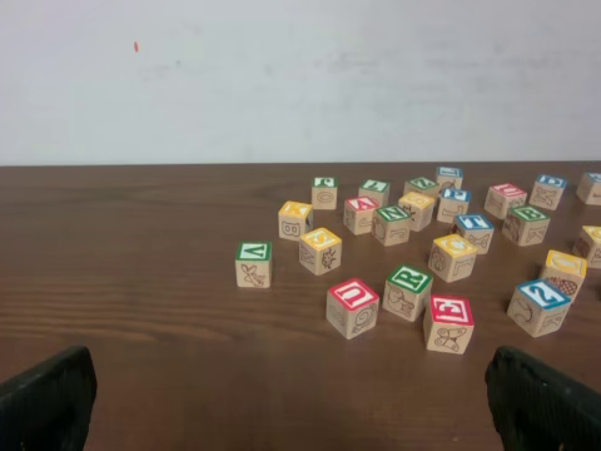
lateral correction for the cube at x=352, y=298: Right.
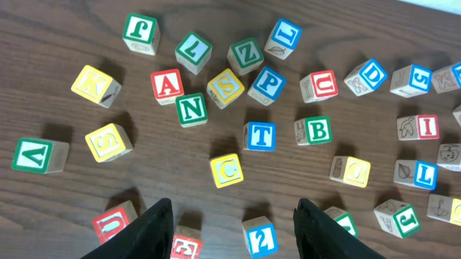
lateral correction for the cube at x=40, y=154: Left.
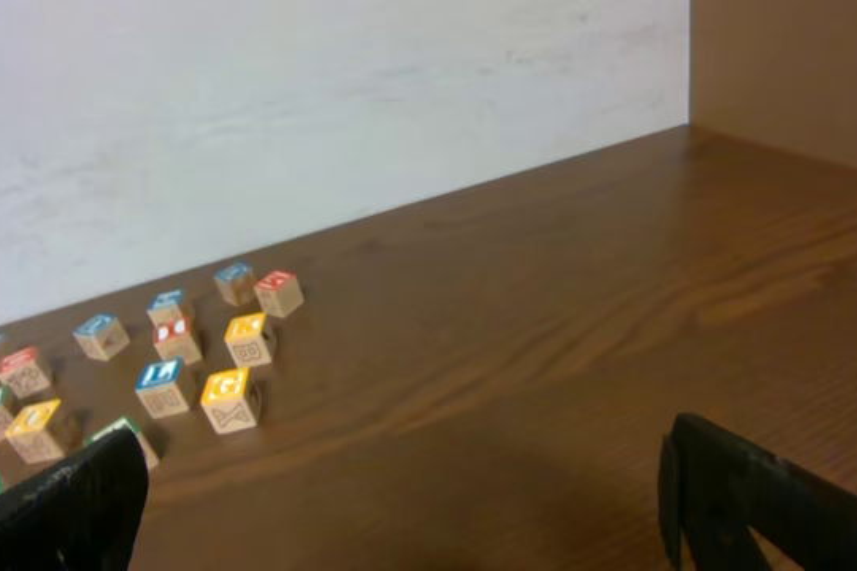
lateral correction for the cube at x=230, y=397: Left.
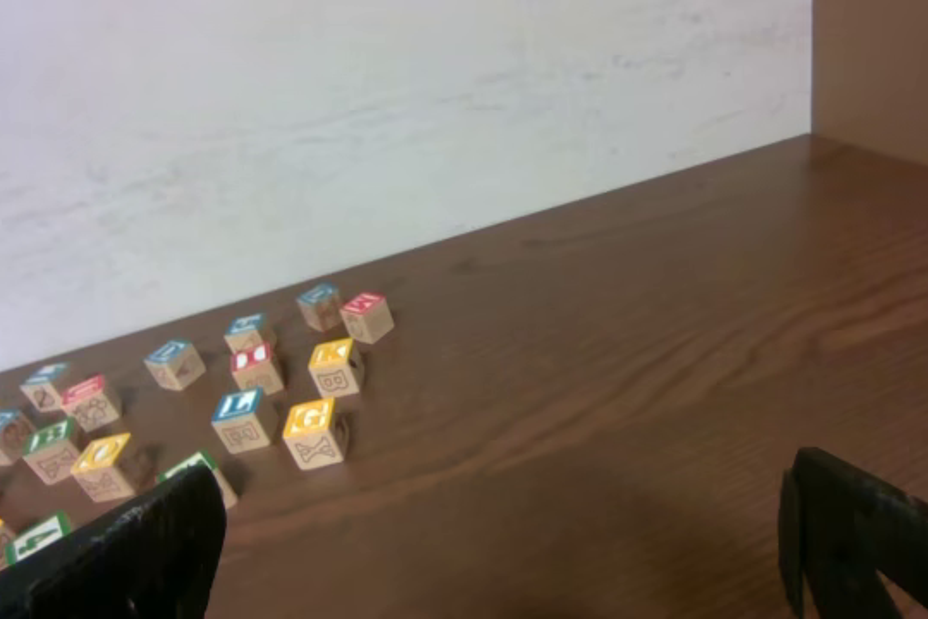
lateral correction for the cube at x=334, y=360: Left.
